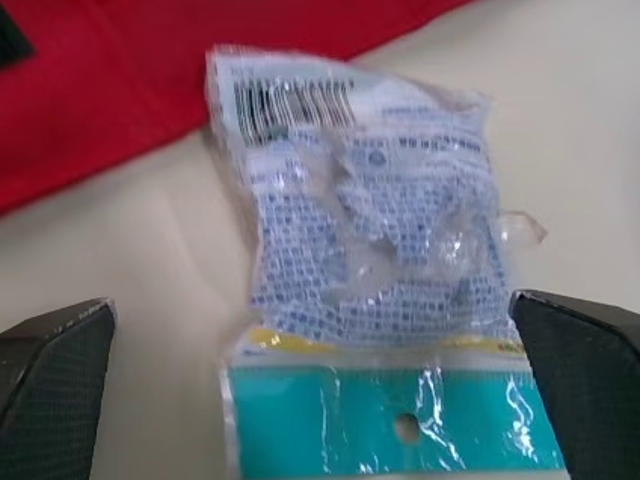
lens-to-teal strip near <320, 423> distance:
10.5 cm.
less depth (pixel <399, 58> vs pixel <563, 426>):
Pixel <563, 426>.
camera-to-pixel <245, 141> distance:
12.0 cm.
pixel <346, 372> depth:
11.0 cm.
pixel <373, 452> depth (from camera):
10.7 cm.
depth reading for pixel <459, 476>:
11.1 cm.
